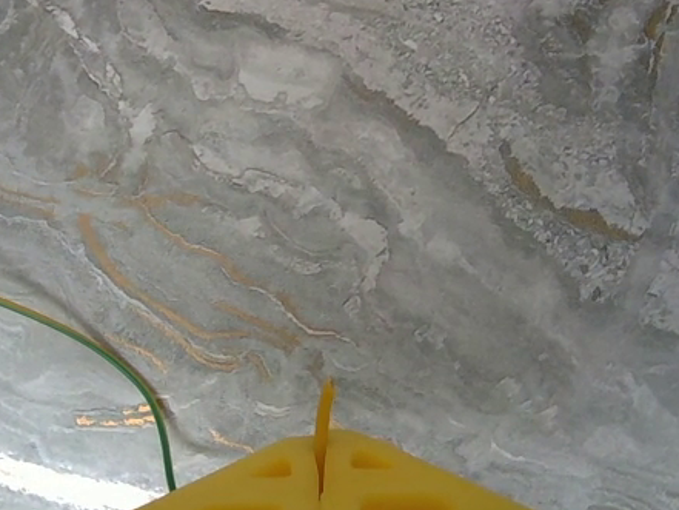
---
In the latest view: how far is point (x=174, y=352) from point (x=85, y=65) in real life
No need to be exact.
approximately 74 mm

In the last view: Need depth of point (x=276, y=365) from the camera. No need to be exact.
approximately 146 mm

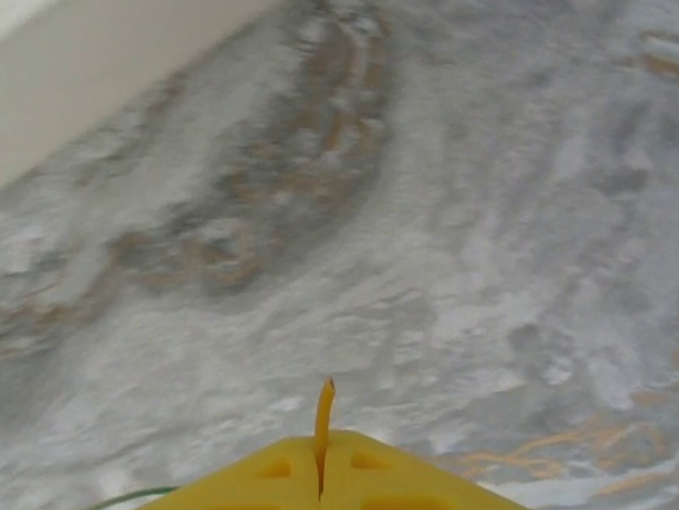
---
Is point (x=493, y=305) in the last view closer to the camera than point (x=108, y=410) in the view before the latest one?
nope

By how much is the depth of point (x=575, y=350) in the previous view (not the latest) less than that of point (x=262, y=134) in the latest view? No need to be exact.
46 mm

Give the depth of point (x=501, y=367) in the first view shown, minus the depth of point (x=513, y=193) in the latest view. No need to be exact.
-39 mm

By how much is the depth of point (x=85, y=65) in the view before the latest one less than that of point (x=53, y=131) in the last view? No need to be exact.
30 mm

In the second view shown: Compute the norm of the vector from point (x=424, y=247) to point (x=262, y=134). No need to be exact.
approximately 63 mm

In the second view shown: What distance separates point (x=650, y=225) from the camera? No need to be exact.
approximately 183 mm

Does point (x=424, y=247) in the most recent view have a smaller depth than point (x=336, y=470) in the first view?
nope

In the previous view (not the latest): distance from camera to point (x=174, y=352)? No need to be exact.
approximately 146 mm

